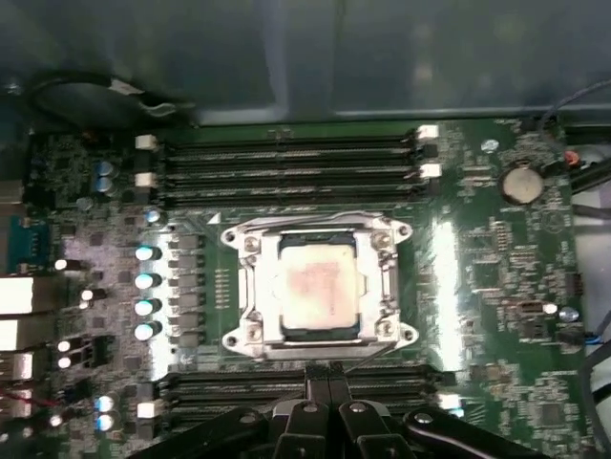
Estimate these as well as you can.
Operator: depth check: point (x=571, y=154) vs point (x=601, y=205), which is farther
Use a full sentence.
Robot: Ranking point (x=571, y=154) and point (x=601, y=205) by depth, the farther comes out as point (x=601, y=205).
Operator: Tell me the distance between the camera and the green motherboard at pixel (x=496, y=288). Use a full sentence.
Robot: The green motherboard at pixel (x=496, y=288) lies at roughly 8 inches from the camera.
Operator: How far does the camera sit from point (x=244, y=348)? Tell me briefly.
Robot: Point (x=244, y=348) lies at roughly 8 inches from the camera.
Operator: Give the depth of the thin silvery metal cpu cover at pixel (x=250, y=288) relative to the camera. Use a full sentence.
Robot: The distance from the camera to the thin silvery metal cpu cover at pixel (x=250, y=288) comes out to 8 inches.
